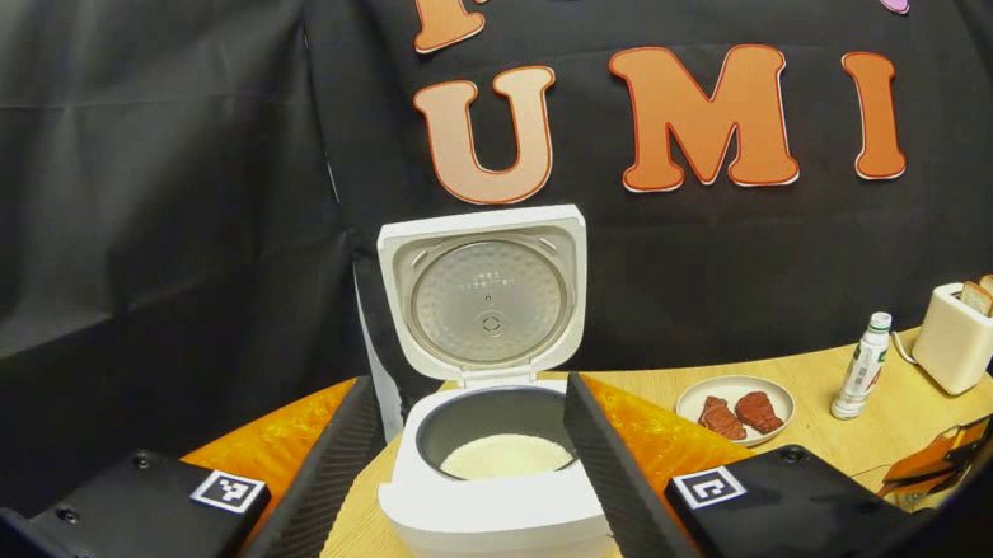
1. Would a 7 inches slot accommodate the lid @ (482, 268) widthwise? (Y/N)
N
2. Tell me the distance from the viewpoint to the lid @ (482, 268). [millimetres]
457 millimetres
